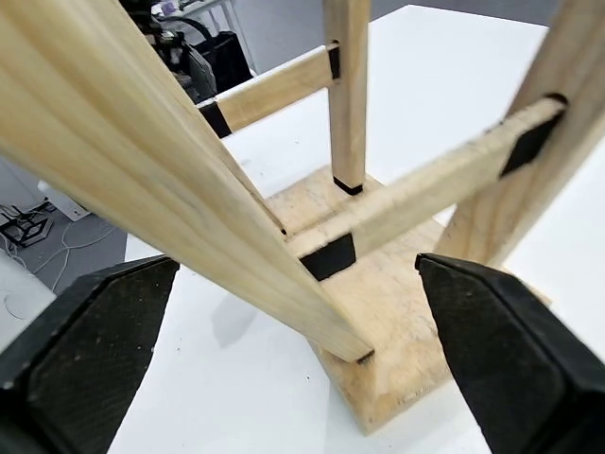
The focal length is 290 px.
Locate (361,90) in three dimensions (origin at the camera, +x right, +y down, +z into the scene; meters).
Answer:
(0.049, -0.122, 0.228)

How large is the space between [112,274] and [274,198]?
0.278 metres

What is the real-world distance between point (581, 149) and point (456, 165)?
2.10 inches

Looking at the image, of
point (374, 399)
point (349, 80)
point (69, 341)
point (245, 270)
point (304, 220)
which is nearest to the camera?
point (69, 341)

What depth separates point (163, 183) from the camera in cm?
5.5

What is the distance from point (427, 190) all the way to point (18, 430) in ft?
0.387

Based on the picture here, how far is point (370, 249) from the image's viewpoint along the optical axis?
0.349ft

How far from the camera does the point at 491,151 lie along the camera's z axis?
105mm

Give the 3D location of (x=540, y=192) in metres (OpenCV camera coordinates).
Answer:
(0.108, -0.024, 0.129)

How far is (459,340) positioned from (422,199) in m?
0.049

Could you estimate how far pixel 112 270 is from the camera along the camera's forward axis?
2.97 inches

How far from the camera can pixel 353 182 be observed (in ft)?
0.933

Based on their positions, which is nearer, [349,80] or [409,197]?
[409,197]

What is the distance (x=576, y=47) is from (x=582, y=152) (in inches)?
1.53

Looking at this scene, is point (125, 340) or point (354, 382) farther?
point (354, 382)

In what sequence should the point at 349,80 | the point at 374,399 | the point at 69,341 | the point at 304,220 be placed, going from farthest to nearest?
the point at 304,220 → the point at 349,80 → the point at 374,399 → the point at 69,341

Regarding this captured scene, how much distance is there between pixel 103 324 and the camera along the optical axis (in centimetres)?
6.4

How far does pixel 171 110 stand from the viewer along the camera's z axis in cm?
5.2

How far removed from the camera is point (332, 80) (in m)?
0.227

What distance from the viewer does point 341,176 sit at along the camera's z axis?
0.956 feet

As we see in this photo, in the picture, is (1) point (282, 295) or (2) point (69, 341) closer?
(2) point (69, 341)

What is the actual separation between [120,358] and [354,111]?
0.234 metres

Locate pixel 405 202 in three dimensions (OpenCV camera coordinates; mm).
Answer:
(36, -15, 100)
